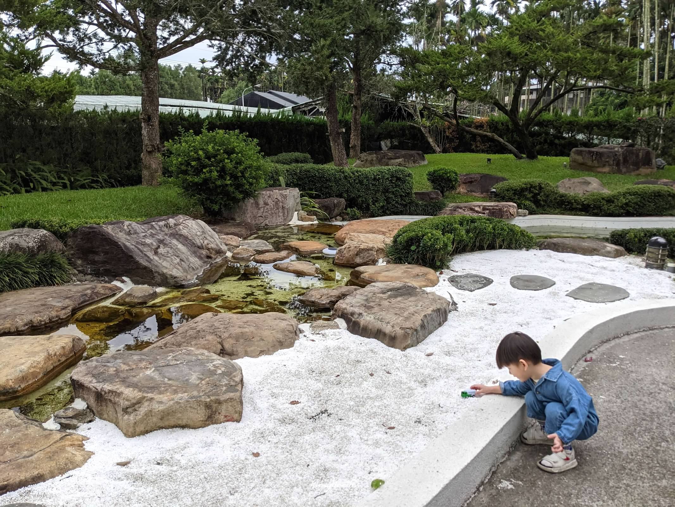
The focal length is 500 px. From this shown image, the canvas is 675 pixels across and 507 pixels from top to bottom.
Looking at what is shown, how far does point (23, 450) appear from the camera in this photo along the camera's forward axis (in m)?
2.63

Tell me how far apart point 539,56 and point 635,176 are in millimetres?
4928

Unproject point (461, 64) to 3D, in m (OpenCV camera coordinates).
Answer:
(3.94, -6.00, 15.75)

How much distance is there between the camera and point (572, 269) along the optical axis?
6.38 metres

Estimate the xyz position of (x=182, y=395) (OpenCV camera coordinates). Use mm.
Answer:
(-932, 851, 2982)

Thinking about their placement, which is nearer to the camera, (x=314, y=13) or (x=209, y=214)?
(x=209, y=214)

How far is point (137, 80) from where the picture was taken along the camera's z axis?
204ft

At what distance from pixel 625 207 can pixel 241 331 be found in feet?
33.3

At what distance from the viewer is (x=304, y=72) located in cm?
1219

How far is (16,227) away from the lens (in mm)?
6500

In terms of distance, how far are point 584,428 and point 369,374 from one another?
1471 mm

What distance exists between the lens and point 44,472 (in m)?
2.47

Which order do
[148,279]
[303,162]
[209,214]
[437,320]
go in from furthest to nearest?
[303,162], [209,214], [148,279], [437,320]

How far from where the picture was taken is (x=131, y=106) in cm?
2008

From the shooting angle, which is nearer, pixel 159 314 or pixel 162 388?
pixel 162 388

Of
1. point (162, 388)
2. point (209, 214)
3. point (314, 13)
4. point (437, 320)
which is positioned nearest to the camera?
point (162, 388)

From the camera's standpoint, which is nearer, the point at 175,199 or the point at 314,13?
the point at 175,199

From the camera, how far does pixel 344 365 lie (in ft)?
12.5

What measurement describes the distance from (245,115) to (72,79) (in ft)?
23.3

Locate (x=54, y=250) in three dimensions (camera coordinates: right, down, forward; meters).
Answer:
(-3.55, -0.04, 6.22)

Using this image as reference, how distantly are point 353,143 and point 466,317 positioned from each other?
53.4ft

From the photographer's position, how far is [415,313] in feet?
14.3

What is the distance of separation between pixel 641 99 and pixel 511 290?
13890 mm
